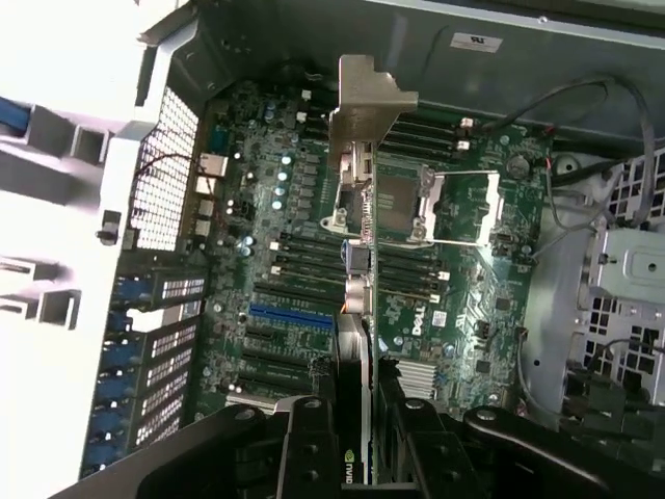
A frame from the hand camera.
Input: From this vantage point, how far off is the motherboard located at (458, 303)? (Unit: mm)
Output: 364 mm
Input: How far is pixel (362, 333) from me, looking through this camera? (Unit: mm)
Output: 145 mm
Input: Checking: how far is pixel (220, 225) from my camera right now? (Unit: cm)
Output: 36.4 cm
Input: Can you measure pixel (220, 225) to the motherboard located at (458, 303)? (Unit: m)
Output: 0.223 m
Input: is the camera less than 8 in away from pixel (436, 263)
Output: nope
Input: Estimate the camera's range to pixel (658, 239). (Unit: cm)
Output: 28.4 cm
